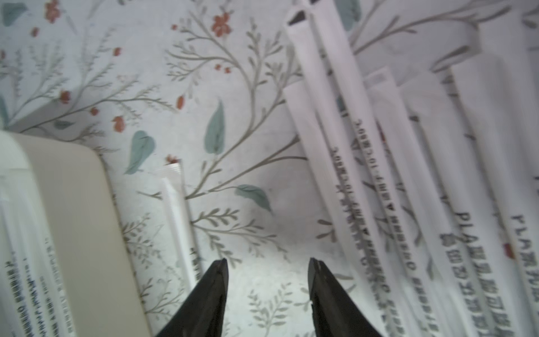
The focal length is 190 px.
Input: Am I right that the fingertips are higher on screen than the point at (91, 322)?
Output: Yes.
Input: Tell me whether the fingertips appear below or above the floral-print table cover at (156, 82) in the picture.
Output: The fingertips appear below the floral-print table cover at (156, 82) in the picture.
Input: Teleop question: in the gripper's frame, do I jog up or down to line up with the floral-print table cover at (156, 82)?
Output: To aim directly at the floral-print table cover at (156, 82), the end effector must shift, in its own frame, up.
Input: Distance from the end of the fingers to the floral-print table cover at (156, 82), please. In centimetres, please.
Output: The distance separating the floral-print table cover from the fingertips is 13.3 centimetres.
